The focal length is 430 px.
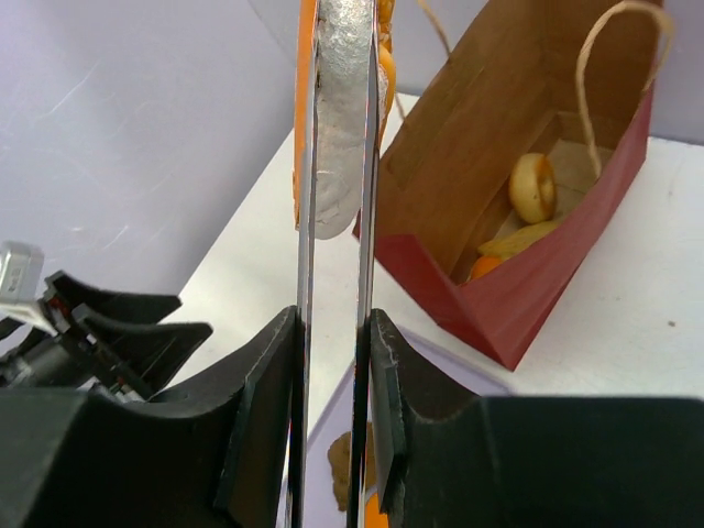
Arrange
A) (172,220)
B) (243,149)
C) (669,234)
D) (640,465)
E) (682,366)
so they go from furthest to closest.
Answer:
1. (243,149)
2. (172,220)
3. (669,234)
4. (682,366)
5. (640,465)

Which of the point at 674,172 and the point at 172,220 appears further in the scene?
the point at 172,220

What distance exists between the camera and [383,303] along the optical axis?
621 mm

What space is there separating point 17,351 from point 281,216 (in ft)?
1.610

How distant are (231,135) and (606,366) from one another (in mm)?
735

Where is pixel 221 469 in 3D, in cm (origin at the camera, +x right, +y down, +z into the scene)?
(-2.0, 3.0, 6.5)

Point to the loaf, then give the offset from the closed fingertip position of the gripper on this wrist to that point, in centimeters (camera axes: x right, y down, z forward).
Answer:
[300, 121], offset (-1.1, -6.7, -0.3)

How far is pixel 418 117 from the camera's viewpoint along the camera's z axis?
39.8cm

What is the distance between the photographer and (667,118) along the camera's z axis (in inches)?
20.55

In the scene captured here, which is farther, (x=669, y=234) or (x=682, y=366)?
(x=669, y=234)

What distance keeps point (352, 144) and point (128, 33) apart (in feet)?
2.267

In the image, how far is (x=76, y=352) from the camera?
1.131ft

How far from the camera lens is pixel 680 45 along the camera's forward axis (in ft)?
1.446

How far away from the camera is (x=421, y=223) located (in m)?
0.453

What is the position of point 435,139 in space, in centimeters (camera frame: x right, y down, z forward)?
(8.3, -13.1, 42.9)

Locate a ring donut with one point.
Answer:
(534,187)

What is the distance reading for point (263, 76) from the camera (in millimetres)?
846

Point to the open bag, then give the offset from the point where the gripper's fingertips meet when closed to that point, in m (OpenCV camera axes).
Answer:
[495,165], offset (0.179, -0.143, 0.368)

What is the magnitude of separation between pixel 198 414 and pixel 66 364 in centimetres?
36.0

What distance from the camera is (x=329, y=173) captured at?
145 millimetres
